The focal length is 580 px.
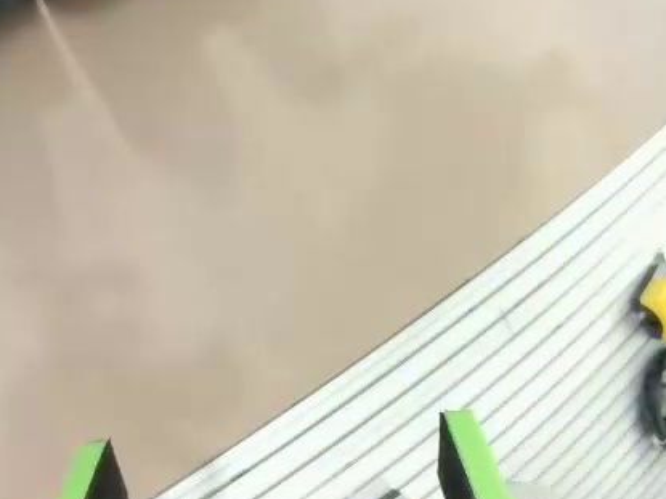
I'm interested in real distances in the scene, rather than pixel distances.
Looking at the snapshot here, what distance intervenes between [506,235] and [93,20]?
379 millimetres

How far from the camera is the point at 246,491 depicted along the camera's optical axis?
539 mm

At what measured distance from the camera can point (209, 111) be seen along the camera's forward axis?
16.12 inches

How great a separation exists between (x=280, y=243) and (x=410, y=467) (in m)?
0.33

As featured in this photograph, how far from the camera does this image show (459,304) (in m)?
0.64

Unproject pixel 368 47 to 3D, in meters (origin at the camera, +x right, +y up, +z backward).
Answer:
(0.031, 0.166, -0.460)

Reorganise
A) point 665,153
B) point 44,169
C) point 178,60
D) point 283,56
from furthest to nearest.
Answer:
point 665,153 > point 283,56 > point 178,60 > point 44,169

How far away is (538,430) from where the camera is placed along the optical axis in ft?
2.21

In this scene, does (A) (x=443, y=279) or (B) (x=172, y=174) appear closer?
(B) (x=172, y=174)

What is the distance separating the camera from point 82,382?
365 mm

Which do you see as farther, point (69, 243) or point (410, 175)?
point (410, 175)

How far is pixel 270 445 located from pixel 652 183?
2.128 ft

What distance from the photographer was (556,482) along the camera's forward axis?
684 millimetres

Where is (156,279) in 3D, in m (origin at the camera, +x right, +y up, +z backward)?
(-0.121, -0.021, -0.389)

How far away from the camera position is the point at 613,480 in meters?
0.72

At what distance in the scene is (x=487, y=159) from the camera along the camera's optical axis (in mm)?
495

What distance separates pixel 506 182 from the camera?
0.50 m

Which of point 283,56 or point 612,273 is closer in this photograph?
point 283,56

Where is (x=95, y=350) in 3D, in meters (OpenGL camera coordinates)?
(-0.161, -0.068, -0.370)

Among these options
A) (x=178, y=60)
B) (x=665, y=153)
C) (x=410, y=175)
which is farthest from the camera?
(x=665, y=153)

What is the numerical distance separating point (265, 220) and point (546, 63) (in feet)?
1.07

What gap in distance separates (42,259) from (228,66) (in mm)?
194

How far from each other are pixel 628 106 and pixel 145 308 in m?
0.53
